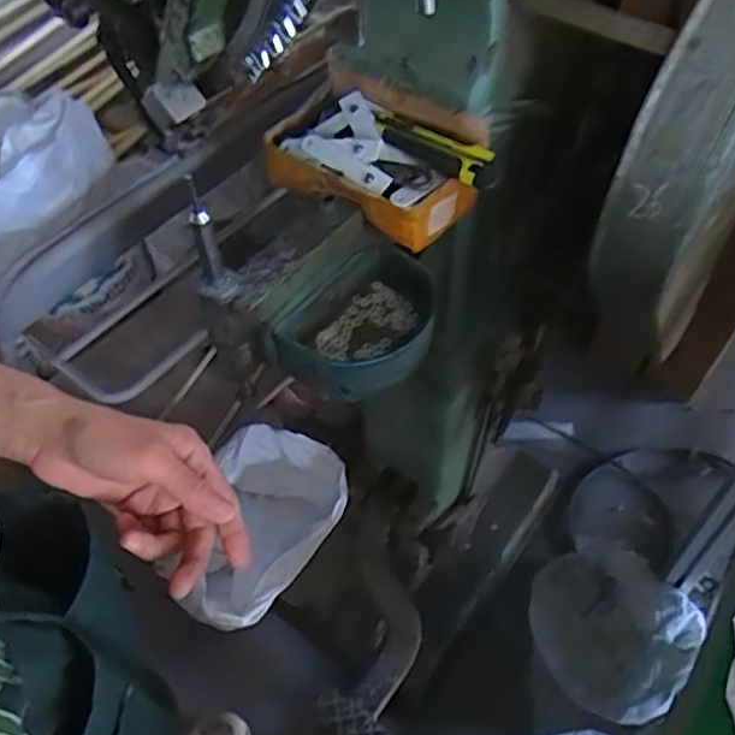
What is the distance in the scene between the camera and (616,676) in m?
1.214

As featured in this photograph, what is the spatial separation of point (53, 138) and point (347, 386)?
0.437 m

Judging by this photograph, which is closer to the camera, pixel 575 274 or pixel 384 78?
pixel 384 78

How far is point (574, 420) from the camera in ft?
5.249

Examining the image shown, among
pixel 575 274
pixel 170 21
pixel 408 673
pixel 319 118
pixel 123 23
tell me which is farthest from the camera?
pixel 408 673

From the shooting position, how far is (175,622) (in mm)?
1323

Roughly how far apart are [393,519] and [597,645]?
1.373 feet

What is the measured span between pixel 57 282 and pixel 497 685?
3.294 feet

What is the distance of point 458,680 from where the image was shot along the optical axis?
49.66 inches

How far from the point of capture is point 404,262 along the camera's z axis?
0.719m

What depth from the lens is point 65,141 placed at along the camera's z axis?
0.800 meters

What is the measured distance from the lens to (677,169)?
23.30 inches

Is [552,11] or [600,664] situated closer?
[552,11]

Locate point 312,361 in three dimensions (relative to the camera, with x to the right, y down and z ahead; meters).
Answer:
(-0.049, -0.005, 0.645)

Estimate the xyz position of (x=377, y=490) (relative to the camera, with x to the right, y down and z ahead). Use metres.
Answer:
(0.017, 0.211, 1.259)

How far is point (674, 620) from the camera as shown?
1170 mm

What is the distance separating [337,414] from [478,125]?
105.5cm

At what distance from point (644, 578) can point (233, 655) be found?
28.78 inches

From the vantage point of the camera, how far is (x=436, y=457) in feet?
3.674

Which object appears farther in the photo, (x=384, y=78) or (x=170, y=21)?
(x=384, y=78)

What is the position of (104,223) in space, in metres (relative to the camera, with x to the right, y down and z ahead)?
(-0.275, -0.151, 0.766)

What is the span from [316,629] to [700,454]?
2.833 ft

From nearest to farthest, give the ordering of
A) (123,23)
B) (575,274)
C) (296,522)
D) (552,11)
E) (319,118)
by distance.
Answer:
(123,23) < (552,11) < (319,118) < (575,274) < (296,522)
